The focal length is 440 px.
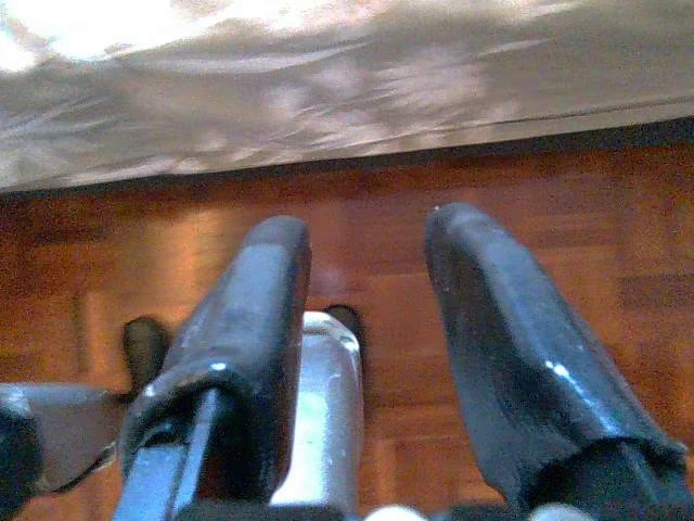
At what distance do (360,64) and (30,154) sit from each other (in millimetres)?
374

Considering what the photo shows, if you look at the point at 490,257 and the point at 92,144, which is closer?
the point at 490,257

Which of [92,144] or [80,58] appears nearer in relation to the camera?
[80,58]

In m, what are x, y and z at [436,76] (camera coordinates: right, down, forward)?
(0.085, -0.162, 0.388)

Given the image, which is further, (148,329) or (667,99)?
(148,329)

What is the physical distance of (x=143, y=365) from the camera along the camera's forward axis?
0.687 m

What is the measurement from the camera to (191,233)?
27.32 inches

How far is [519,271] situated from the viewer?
6.6cm

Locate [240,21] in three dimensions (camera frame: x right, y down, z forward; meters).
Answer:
(-0.074, -0.171, 0.312)

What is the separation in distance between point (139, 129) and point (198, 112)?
0.247 ft

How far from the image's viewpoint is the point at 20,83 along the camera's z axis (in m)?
0.360

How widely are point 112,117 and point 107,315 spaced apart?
40.0 cm

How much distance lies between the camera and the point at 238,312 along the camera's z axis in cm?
6.1

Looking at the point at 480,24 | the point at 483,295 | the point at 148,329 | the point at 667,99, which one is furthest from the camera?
the point at 148,329

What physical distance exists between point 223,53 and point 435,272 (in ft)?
1.038

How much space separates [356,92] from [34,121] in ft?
1.010

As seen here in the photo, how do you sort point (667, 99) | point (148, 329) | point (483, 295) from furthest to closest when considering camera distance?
point (148, 329) → point (667, 99) → point (483, 295)

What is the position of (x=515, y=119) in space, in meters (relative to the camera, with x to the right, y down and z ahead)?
(0.190, -0.150, 0.470)

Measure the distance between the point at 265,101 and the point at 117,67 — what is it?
0.399ft

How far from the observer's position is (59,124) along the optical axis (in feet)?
1.373

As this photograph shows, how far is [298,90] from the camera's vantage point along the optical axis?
1.275 ft

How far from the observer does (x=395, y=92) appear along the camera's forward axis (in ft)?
1.330

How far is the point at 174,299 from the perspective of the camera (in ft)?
2.294
